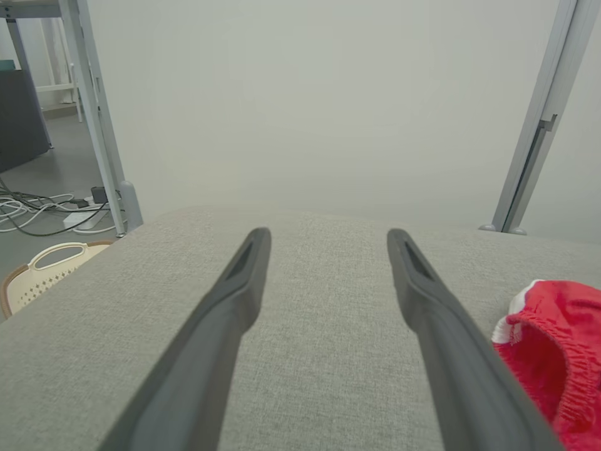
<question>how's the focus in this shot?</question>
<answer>the background is fairly sharp, but the gripper fingers up close are a bit blurry.</answer>
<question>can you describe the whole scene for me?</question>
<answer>two dark gripper fingers reach out over a grey, fabric-like surface, with a bunched red and white cloth item on the right. a cream basket with holes sits off to the left, near some tangled cables on the floor. behind it all there's a plain white panel and metal frame posts.</answer>
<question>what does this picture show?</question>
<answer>a robot gripper's view over a mostly empty grey surface with a red and white piece of cloth at the right edge.</answer>
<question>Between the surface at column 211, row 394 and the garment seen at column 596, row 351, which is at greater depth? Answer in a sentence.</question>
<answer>My answer is the garment seen at column 596, row 351.</answer>
